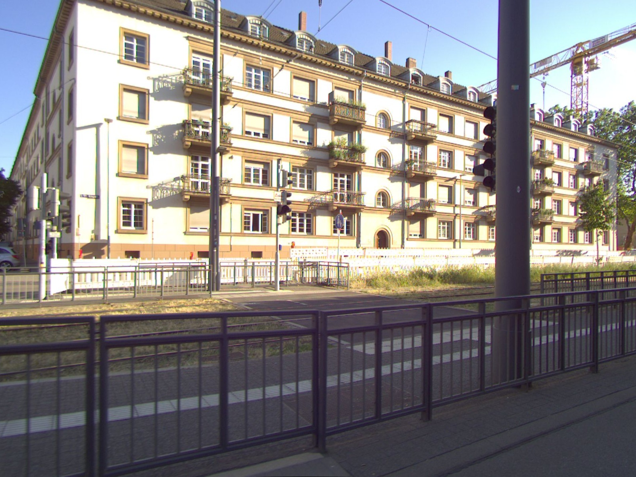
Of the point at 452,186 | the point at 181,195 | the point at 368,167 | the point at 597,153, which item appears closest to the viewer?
the point at 181,195

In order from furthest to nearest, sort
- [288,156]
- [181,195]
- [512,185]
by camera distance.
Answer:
[288,156] → [181,195] → [512,185]

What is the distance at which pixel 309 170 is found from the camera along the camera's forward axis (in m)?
31.8

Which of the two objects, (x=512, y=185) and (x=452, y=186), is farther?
(x=452, y=186)

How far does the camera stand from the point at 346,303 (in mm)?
10188

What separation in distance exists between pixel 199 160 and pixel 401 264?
1453cm

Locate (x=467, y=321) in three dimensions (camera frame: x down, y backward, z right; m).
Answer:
(1.63, -8.08, 3.05)

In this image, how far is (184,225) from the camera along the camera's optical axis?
24.3 meters

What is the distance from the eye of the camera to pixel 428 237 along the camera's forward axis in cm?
3560

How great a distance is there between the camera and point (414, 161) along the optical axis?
115 feet

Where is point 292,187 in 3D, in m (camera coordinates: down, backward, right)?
(-3.59, -28.34, -1.83)

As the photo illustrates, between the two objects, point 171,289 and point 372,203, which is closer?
point 171,289

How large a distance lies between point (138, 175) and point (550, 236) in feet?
147

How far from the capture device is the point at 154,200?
76.7 ft

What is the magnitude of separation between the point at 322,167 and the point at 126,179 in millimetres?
13733

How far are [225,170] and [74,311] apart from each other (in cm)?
1813

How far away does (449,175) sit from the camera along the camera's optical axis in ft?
121

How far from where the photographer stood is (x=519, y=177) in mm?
4284

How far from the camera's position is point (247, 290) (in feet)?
41.2

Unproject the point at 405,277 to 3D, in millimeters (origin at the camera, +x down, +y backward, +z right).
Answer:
(1607, -16914, 3756)

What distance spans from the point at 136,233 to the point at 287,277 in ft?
40.2

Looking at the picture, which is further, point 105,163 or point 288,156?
point 288,156

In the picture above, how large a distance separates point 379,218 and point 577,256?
14.2 m
